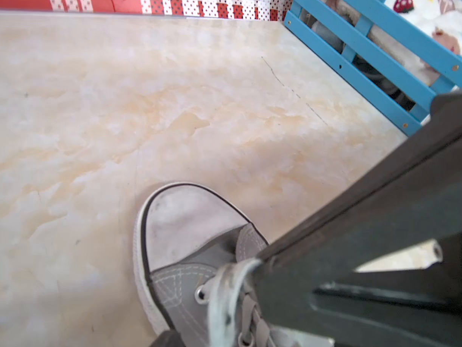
- If you packed items into a bag while scanning the picture left to right, would the shoe seen at (199, 242) go in after the crib seen at (461, 72)?
1. yes
2. no
- 2
- If the shoe seen at (199, 242) were shoved sideways into the crib seen at (461, 72), which side of the shoe seen at (199, 242) would take the hit, right or left, as the camera sees it?
1. left
2. right
- 2
